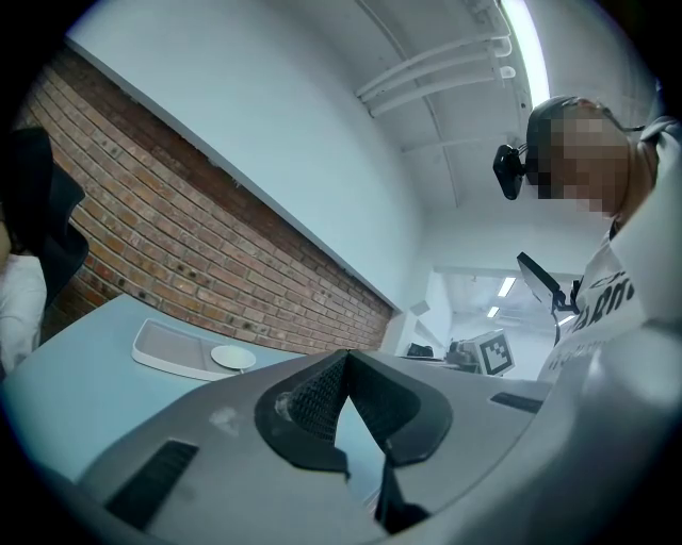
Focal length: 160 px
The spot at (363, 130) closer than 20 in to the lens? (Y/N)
N
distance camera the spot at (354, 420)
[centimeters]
41.7 cm
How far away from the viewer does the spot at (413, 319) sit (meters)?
2.002 m
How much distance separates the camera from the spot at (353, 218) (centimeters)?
108.8 cm
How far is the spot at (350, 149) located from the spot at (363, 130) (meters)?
0.346 m
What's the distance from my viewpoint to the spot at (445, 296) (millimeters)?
3689 mm
